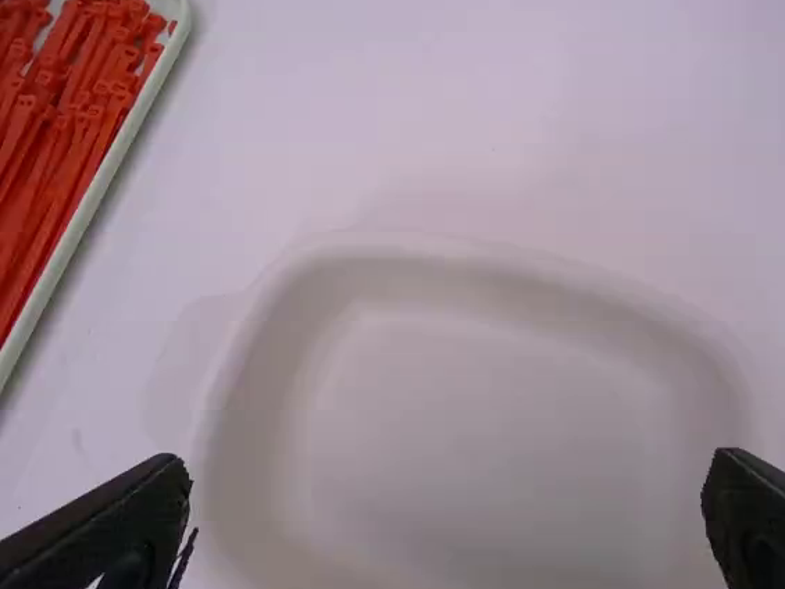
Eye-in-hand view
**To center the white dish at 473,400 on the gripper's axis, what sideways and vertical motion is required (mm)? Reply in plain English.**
To line the gripper up with the white dish at 473,400 in its own frame, it should move 10 millimeters right and 68 millimeters down.

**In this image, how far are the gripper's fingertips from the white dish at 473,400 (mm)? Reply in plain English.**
From the end effector fingertips to the white dish at 473,400 it is 129 millimeters.

